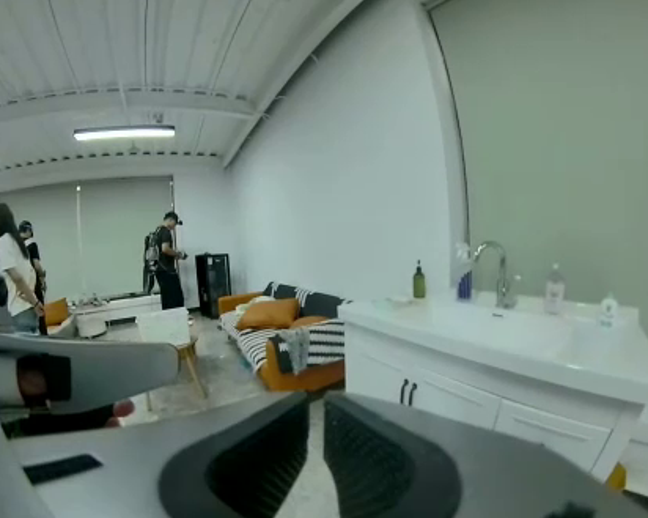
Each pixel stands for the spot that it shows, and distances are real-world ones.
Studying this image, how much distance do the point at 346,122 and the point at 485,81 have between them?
0.921 meters

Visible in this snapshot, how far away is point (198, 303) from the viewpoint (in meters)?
3.608

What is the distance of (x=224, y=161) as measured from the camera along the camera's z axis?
3917mm

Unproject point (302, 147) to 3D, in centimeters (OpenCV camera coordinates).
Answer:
(-18.9, -102.2, 205.8)

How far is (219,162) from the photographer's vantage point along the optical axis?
154.98 inches

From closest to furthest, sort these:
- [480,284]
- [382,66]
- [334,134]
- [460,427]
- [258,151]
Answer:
[460,427] → [480,284] → [382,66] → [334,134] → [258,151]

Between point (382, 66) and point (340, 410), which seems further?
point (382, 66)

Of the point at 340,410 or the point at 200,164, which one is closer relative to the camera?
the point at 340,410

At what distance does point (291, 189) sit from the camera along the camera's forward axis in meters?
2.263

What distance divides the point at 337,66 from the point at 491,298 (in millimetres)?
1914

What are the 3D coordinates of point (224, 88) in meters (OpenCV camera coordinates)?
(-1.119, -1.953, 2.276)

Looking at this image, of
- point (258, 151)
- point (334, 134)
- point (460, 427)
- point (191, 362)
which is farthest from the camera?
point (258, 151)

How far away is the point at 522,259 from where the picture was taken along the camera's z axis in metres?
0.902

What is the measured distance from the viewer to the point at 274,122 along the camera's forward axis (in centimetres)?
252.3

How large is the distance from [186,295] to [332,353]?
3.184 meters

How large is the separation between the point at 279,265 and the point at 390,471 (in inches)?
101.71

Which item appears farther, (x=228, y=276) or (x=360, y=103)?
(x=228, y=276)

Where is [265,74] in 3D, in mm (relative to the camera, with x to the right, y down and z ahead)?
(-615, -1978, 2158)

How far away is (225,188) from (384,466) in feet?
14.714

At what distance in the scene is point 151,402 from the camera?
50.87 inches

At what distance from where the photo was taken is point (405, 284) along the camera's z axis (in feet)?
4.161

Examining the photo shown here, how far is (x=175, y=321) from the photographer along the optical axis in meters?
1.359

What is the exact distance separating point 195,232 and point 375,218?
10.906ft
